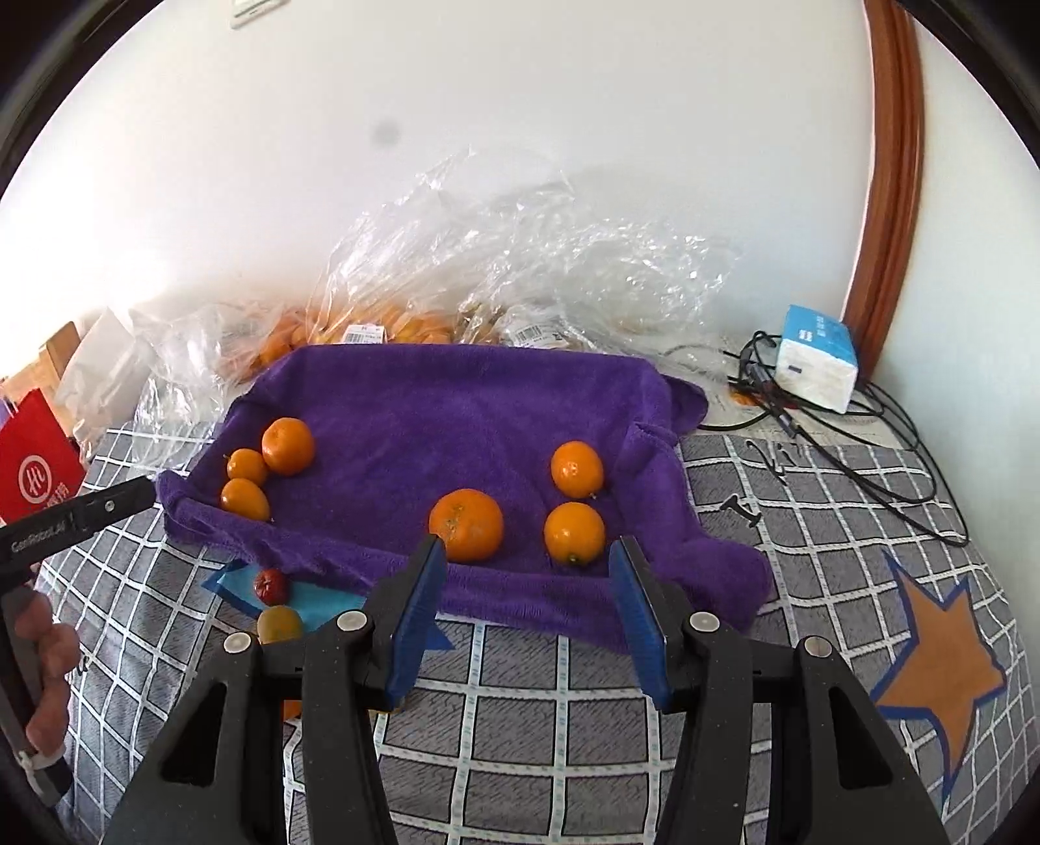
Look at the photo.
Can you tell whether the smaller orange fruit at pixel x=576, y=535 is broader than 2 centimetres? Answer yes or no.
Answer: yes
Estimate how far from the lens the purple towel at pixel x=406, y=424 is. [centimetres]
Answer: 30.4
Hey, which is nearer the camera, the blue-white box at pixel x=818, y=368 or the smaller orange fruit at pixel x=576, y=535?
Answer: smaller orange fruit
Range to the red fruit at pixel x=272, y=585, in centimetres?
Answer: 18.3
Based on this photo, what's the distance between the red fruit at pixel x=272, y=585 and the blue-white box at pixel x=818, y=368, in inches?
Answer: 18.6
